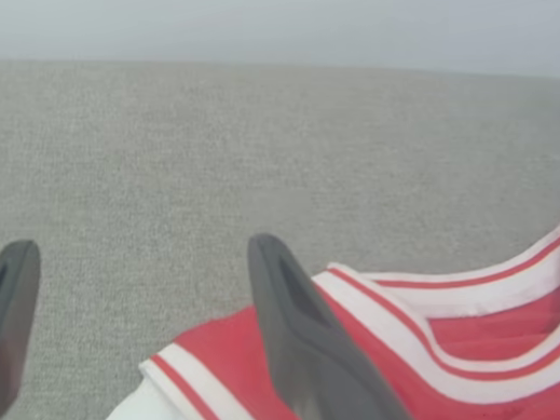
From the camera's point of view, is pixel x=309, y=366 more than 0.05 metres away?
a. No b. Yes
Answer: b
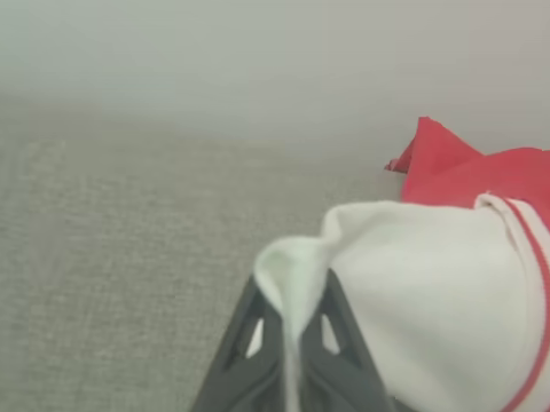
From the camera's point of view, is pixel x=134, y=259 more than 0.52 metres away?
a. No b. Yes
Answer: a
